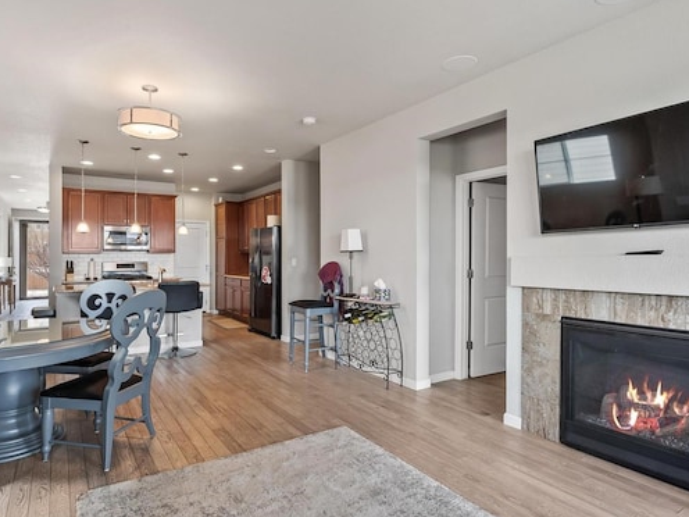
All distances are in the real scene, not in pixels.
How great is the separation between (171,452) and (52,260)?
5.26 metres

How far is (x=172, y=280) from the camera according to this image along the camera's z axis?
5.93 m

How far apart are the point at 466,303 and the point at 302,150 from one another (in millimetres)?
2999

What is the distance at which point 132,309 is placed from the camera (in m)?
2.64

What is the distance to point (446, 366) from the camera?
471 cm

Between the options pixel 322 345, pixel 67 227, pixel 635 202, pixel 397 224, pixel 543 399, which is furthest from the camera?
pixel 67 227

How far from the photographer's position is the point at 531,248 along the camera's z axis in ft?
10.7

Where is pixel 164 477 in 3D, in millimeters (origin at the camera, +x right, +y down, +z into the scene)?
(-1058, 1279, 2478)

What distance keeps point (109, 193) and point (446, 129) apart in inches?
229

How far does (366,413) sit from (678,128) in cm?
284

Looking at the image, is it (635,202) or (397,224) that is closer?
(635,202)

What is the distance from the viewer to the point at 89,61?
9.91ft

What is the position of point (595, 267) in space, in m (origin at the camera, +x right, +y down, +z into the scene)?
(1.59, 0.05, 2.84)

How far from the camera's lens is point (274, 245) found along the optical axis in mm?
6606

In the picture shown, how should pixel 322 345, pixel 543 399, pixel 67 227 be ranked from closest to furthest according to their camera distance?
pixel 543 399
pixel 322 345
pixel 67 227

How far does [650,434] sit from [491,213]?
2649 mm

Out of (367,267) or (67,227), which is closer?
(367,267)

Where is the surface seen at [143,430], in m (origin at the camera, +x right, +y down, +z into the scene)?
(-1.50, 1.27, 3.12)

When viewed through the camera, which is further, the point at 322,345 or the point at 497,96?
the point at 322,345

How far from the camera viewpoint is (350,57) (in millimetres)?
3155

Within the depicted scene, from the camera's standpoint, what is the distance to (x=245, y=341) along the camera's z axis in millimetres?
6549

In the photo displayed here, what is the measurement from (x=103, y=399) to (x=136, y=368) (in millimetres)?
330

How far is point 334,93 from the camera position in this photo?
386 centimetres
